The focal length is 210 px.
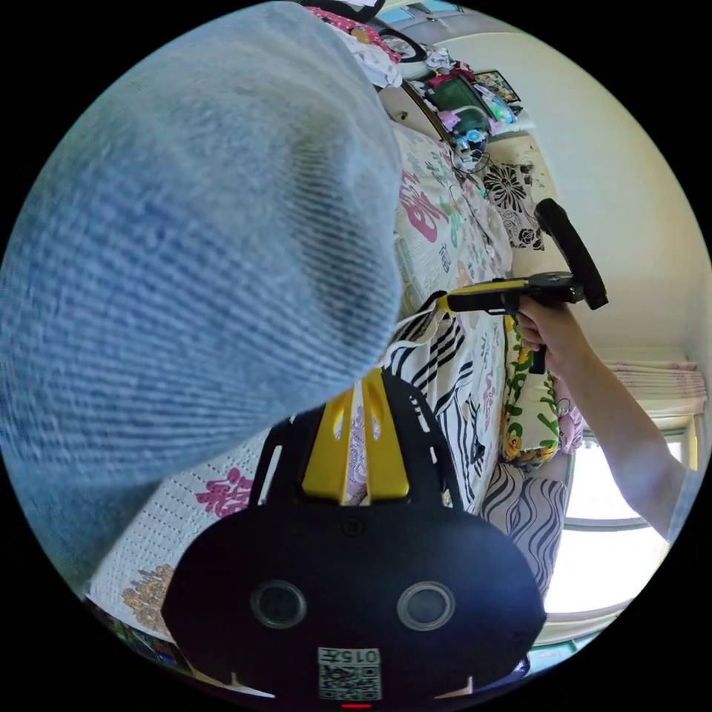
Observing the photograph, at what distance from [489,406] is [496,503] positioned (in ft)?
2.42

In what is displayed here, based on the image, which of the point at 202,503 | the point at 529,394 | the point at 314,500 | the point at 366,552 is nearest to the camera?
the point at 366,552

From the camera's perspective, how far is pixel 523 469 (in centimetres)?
100.1

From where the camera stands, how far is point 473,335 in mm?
545

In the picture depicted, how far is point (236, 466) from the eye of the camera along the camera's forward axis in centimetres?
13.9

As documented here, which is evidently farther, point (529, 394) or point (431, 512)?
point (529, 394)

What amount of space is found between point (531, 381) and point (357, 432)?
1287mm

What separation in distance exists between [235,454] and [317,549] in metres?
0.14

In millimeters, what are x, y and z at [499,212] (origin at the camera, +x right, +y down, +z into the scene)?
(912, -995, 959)

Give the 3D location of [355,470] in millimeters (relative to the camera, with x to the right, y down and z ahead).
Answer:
(-6, 124, 227)

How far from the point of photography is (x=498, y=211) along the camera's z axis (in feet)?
3.15

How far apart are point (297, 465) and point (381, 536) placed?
1.48 inches

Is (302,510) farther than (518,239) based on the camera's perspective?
No

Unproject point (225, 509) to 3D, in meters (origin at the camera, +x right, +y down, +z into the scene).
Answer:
(-0.115, 0.124, 0.129)

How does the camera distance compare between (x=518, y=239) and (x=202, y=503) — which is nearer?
(x=202, y=503)

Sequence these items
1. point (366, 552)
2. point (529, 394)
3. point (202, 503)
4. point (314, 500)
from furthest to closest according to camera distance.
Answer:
point (529, 394) > point (202, 503) > point (314, 500) > point (366, 552)

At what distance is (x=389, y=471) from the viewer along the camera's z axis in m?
0.07

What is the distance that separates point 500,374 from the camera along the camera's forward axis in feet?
2.90

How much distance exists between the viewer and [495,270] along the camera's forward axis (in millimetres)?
996

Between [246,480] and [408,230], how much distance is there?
0.40 metres

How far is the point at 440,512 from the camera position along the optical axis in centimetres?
4.9

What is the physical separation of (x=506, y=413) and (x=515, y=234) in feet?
4.00

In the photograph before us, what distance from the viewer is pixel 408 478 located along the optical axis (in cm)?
6.5
